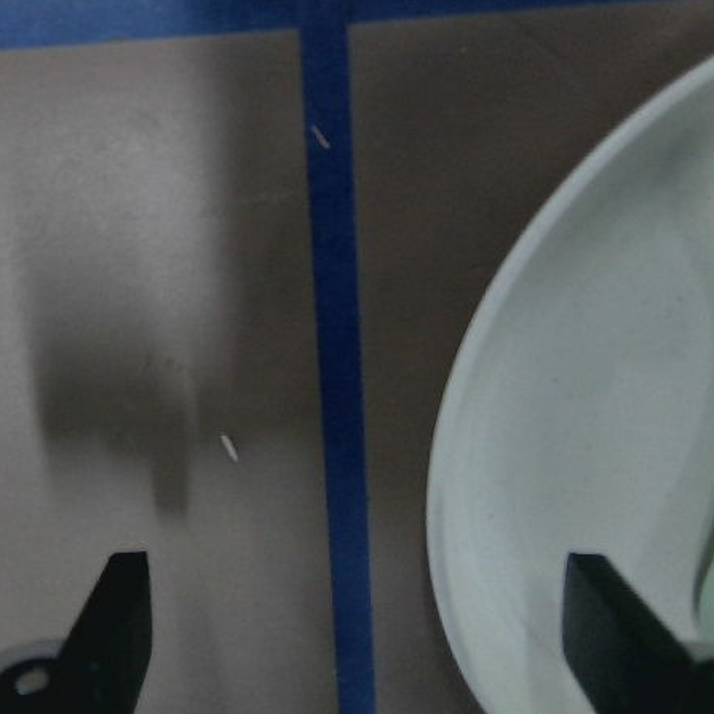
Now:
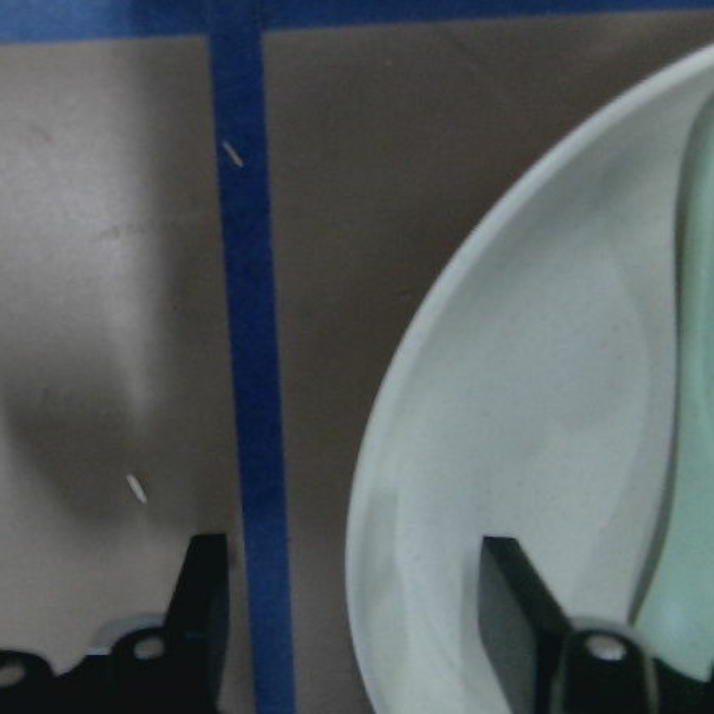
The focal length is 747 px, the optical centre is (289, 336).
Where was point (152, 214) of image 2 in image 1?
[247, 193]
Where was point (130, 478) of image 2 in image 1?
[223, 438]
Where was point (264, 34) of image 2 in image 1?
[349, 26]
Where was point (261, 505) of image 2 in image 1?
[342, 465]
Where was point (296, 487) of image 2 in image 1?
[375, 449]
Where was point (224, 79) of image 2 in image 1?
[313, 68]
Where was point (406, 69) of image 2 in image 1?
[480, 55]
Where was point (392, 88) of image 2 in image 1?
[467, 73]
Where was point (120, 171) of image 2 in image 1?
[219, 154]
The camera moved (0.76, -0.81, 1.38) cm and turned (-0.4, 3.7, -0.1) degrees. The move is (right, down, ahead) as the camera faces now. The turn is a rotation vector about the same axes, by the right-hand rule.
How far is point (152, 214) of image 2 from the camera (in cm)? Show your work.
In image 1: (247, 193)
Lens distortion: small
With the camera's turn undone = (247, 193) rotated by (0.4, -3.7, 0.1) degrees = (199, 187)
Shift in x = 199 - 152 = 47 px
Pixels from centre = 199 - 289 = -90 px
Depth = (focal length * move right - pixels from centre * move ahead) / shift = (747 * 0.76 - (-90) * 1.38) / 47 = (567.72 - (-124.2)) / 47 = 691.92 / 47 = 14.7 cm
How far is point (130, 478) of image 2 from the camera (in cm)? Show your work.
In image 1: (223, 438)
Lens distortion: small
With the camera's turn undone = (223, 438) rotated by (0.4, -3.7, 0.1) degrees = (174, 433)
Shift in y = 433 - 478 = -45 px
Pixels from centre = 433 - 336 = 97 px
Depth = (focal length * move down - pixels from centre * move ahead) / shift = (747 * (-0.81) - 97 * 1.38) / (-45) = (-605.07 - 133.86) / (-45) = -738.93 / (-45) = 16.4 cm
